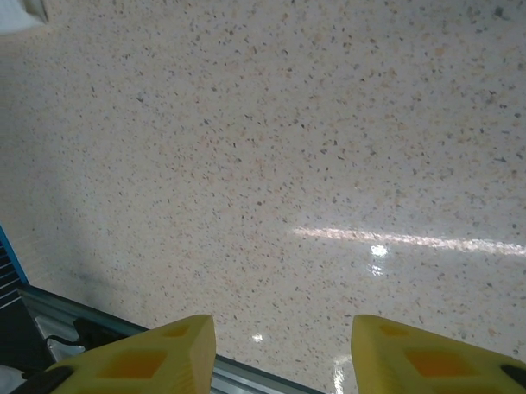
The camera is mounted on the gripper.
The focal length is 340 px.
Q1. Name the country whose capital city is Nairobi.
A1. Nairobi is the capital of Kenya.

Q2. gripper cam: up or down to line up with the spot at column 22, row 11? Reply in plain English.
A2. Up, toward the spot at column 22, row 11.

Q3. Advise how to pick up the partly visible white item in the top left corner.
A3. Move closer, then grip it gently.

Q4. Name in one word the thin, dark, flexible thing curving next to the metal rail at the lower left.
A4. Cable

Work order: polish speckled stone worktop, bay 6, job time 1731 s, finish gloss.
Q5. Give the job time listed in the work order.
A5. 1731 s

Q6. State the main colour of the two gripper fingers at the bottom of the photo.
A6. The gripper fingers are mainly yellow.

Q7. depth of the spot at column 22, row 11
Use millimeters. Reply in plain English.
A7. 305 millimetres.

